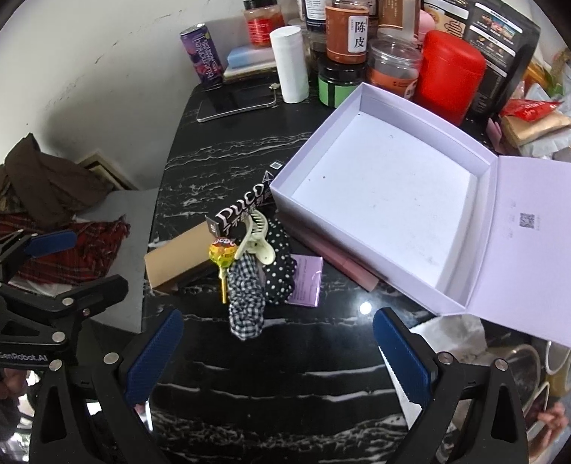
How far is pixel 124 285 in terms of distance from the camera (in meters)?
0.12

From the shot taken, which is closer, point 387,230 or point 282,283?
point 282,283

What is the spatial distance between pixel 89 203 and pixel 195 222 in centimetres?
61.6

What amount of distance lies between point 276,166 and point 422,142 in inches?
8.76

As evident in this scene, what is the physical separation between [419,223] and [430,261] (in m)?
0.05

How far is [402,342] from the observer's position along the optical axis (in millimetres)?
78

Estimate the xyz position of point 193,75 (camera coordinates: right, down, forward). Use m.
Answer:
(-0.208, -0.366, 0.415)

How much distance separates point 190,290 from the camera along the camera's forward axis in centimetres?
25.0

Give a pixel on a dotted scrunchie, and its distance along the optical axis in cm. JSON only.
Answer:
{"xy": [279, 262], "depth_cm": 20.9}

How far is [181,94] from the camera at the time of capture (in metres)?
0.46

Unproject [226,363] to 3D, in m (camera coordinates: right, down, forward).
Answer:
(-0.063, 0.141, 0.214)

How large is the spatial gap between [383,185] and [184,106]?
1.711ft

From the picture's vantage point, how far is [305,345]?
0.21 metres

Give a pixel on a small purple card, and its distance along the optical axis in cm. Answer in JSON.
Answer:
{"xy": [306, 280], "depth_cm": 22.2}

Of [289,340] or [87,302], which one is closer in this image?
[87,302]

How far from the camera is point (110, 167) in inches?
25.52

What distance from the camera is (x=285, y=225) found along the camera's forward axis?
0.831ft

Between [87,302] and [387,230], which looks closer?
[87,302]

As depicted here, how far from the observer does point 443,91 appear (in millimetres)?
232

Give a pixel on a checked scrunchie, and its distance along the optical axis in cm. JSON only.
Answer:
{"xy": [246, 299], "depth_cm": 20.1}
